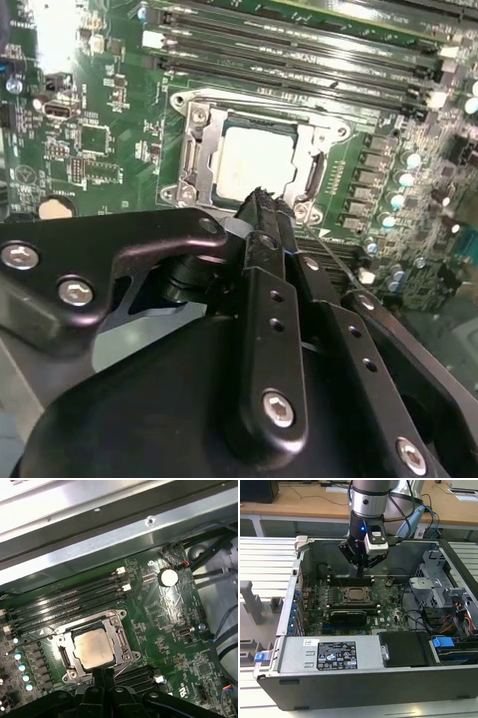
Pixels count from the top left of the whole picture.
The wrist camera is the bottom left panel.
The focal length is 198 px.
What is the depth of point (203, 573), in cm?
25.4
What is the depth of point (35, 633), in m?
0.246
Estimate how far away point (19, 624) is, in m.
0.241
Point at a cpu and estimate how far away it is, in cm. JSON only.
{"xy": [94, 649], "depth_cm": 23.8}
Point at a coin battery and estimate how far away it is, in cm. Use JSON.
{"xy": [168, 576], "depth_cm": 23.5}
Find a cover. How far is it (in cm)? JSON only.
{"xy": [101, 624], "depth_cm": 24.0}
